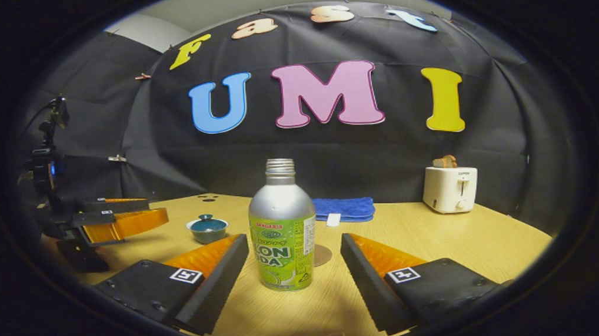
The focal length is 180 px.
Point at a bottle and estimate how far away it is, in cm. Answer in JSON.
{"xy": [282, 228], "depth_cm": 17.9}
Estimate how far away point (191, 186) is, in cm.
77.5
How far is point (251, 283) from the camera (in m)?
0.22
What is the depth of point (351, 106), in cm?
53.9
